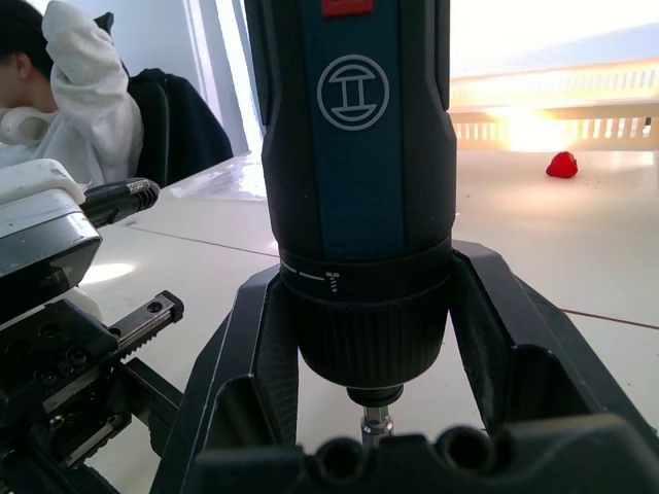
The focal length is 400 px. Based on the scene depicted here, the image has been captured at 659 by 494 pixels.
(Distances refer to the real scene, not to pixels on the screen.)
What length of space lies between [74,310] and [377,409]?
0.123m

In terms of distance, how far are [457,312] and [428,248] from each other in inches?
0.78

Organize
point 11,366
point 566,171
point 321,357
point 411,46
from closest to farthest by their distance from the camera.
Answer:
1. point 411,46
2. point 321,357
3. point 11,366
4. point 566,171

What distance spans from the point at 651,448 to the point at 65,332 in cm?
16.3

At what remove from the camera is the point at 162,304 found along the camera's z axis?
0.593 feet

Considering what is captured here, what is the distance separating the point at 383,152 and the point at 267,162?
0.070 ft

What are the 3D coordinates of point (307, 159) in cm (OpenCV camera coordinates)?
(-0.4, -1.5, 6.8)

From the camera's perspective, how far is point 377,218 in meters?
0.069

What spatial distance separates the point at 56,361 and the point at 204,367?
100 mm

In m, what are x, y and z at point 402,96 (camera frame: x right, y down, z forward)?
(0.011, -0.024, 0.064)

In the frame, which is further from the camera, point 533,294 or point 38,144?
point 38,144

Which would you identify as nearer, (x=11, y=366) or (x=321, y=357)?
(x=321, y=357)

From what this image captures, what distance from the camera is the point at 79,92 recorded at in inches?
31.25

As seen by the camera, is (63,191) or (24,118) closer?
(63,191)

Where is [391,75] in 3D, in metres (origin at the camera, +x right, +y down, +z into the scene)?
(0.010, -0.027, 0.063)

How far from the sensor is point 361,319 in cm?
7.6

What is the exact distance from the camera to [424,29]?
6.2 cm

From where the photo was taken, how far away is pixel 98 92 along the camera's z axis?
80.5 cm

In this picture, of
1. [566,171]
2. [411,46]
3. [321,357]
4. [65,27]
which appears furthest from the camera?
[65,27]

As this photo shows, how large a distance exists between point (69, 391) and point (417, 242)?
5.15 inches

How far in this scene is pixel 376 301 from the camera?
74mm

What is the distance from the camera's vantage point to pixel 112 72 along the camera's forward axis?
32.11 inches

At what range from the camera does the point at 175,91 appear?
3.019ft
